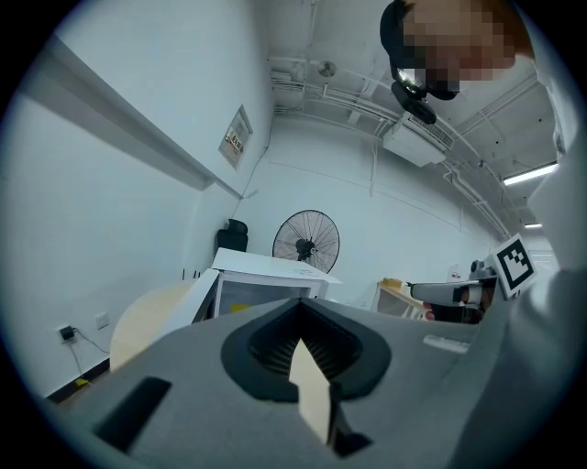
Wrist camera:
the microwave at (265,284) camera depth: 0.37 m
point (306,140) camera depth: 1.91 m
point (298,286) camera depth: 0.43 m
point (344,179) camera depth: 1.91 m
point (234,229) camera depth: 1.56 m
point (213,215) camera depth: 1.29 m
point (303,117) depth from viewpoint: 1.89 m
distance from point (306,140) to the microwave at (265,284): 2.21 m
